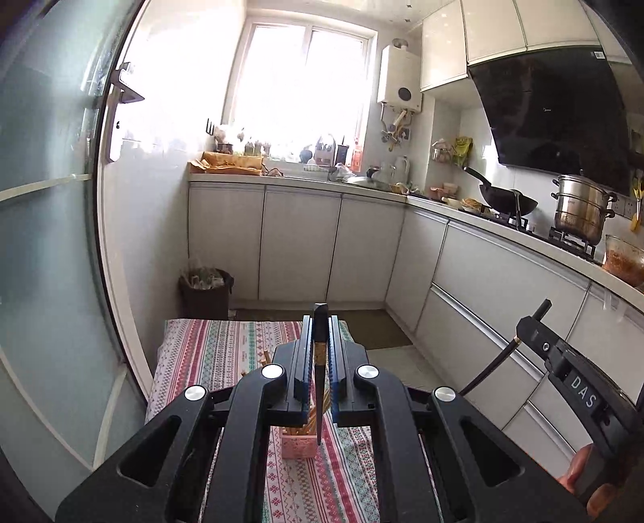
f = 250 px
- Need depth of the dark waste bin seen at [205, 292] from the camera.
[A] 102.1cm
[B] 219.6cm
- [A]
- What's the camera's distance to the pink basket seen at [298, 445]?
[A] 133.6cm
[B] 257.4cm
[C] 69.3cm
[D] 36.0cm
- [D]
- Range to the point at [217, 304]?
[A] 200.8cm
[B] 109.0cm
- [B]
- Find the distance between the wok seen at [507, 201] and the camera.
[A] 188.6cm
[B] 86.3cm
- [B]
